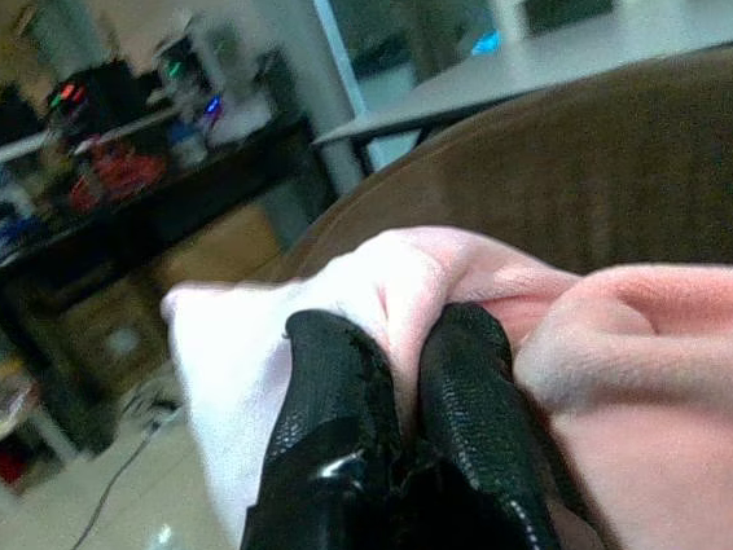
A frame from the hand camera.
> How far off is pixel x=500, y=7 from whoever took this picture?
136 cm.
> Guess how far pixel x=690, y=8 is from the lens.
87 cm.
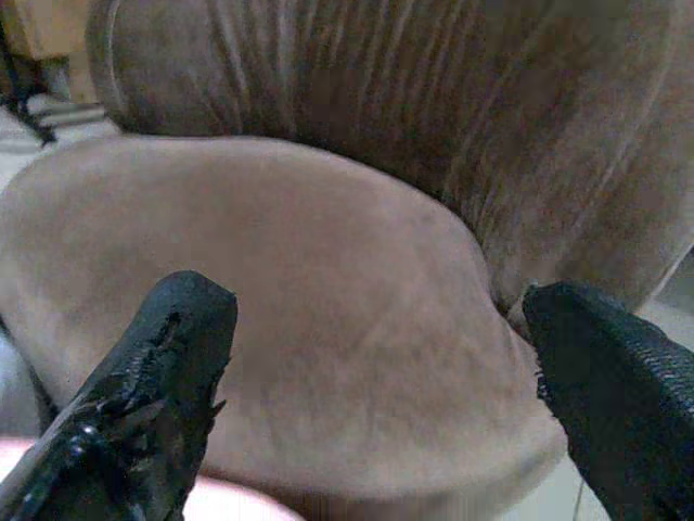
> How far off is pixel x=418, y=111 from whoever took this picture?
63 cm.
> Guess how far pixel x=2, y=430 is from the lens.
35 cm.
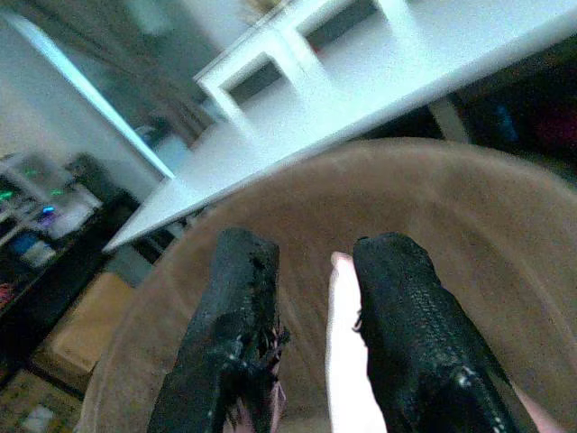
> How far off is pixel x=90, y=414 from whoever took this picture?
58 cm.
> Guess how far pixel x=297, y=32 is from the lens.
108 cm.
